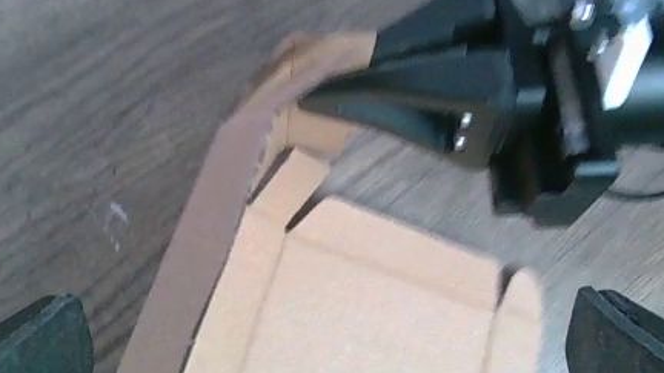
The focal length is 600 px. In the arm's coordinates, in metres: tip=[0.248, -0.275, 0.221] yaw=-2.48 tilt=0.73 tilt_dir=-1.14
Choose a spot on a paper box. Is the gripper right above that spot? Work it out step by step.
Paper box: pixel (314, 335)
Spot straight below the gripper: (244, 294)
Error right in the picture ~ 0.036 m
Error up in the picture ~ -0.020 m
Picture right, in the arm's axes = (cos(yaw), sin(yaw)) = (cos(-2.48), sin(-2.48)) = (-0.789, -0.614)
Picture up, in the arm's axes = (-sin(yaw), cos(yaw)) = (0.614, -0.789)
Move = error right * picture right + error up * picture up = 0.036 * (-0.789, -0.614) + (-0.020) * (0.614, -0.789) = (-0.041, -0.006) m
Goal = tip + move = (0.248, -0.275) + (-0.041, -0.006) = (0.207, -0.281) m
Length of the move = sqrt((-0.041)**2 + (-0.006)**2) = 0.041 m
Lined up (within 0.02 m)? 0.041 >= 0.02, so no
